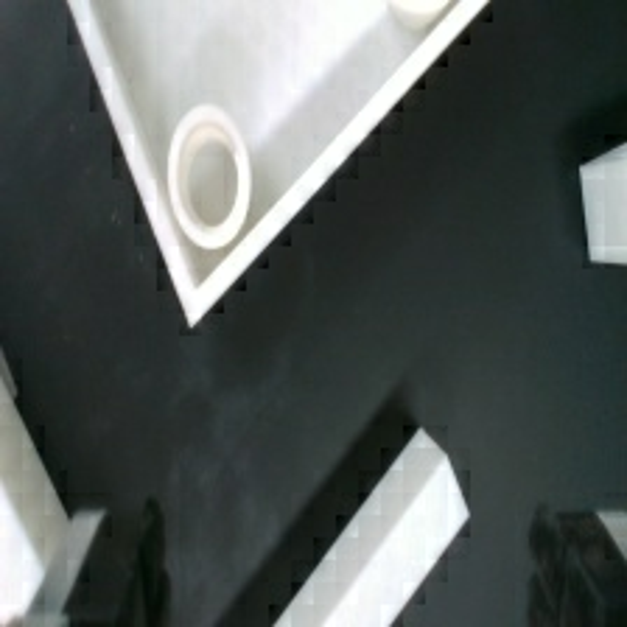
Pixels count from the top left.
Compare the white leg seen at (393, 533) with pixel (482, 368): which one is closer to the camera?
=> The white leg seen at (393, 533), I think.
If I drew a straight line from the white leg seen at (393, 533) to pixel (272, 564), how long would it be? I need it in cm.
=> Roughly 6.2 centimeters in a straight line.
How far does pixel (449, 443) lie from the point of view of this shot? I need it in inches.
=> The depth is 9.3 inches.
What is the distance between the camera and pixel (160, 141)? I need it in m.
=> Its depth is about 0.199 meters.
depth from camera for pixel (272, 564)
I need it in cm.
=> Pixel (272, 564) sits about 22.0 centimeters away.
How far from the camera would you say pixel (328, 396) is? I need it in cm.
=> Pixel (328, 396) sits about 22.1 centimeters away.
